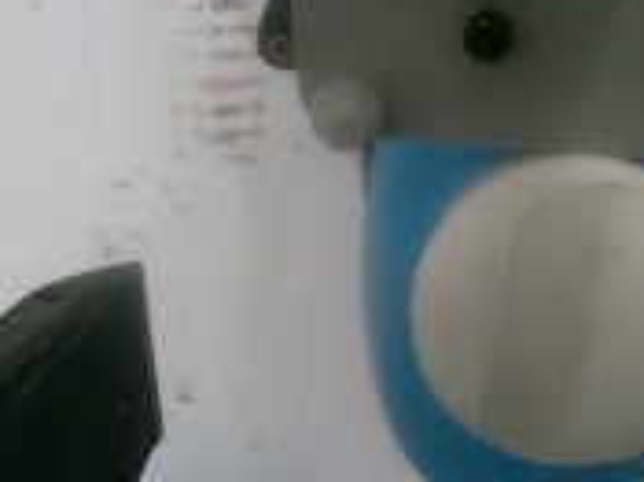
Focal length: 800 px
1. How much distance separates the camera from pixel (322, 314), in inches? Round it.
14 inches
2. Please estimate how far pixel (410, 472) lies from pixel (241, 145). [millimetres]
170 millimetres
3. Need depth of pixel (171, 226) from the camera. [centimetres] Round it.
37 centimetres
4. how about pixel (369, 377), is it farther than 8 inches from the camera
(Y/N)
Y
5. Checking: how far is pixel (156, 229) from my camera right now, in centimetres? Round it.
38 centimetres
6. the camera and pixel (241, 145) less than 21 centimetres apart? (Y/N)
N
